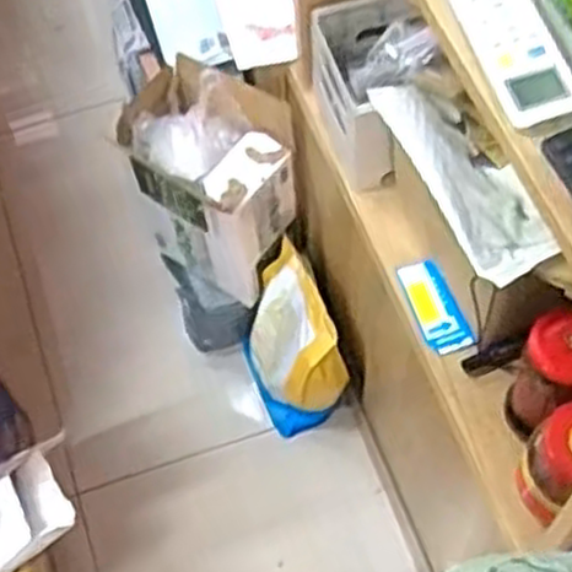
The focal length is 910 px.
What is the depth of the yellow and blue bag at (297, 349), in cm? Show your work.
Endpoints: (261, 272), (323, 423)
Physical size ≈ 25.2 cm
Apparent size = sqrt((323 - 261)^2 + (423 - 272)^2) = 163 px
Depth = focal length * physical size / apparent size = 910 * 25.2 / 163 = 140.7 cm
